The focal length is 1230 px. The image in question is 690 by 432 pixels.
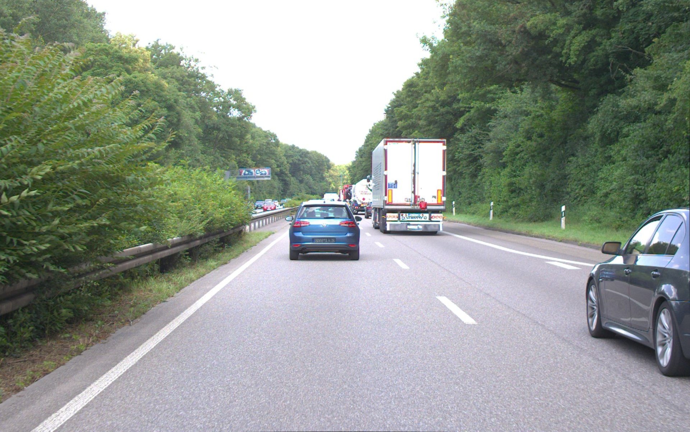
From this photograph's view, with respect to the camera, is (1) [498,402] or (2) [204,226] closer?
(1) [498,402]

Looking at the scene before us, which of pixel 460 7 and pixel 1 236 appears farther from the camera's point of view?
pixel 460 7

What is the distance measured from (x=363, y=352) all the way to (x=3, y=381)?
145 inches

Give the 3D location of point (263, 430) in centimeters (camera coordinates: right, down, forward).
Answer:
(-52, 144, 820)

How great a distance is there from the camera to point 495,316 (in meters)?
15.8

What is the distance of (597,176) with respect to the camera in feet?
180

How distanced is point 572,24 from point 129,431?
155 ft

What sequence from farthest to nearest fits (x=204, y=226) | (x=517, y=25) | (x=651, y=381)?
(x=517, y=25) → (x=204, y=226) → (x=651, y=381)

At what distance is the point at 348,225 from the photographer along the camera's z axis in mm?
28811

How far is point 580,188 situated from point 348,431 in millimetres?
50559

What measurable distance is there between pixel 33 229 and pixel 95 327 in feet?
11.1

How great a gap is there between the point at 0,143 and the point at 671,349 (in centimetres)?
584

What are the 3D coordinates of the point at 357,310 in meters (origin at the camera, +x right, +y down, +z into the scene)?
(0.20, 1.33, 16.82)

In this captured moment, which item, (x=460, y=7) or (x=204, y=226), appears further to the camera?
(x=460, y=7)

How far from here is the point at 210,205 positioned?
27629mm

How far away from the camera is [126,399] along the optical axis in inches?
367

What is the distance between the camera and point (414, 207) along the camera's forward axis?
50.7m

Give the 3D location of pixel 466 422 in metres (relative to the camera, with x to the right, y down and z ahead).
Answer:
(0.85, 1.43, 8.42)

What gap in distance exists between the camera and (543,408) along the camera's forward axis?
909 cm

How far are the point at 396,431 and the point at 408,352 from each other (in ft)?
13.6

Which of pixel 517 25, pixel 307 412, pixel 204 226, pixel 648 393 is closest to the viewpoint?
pixel 307 412

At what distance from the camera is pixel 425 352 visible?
12193 millimetres

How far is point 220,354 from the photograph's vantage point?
12.1 metres
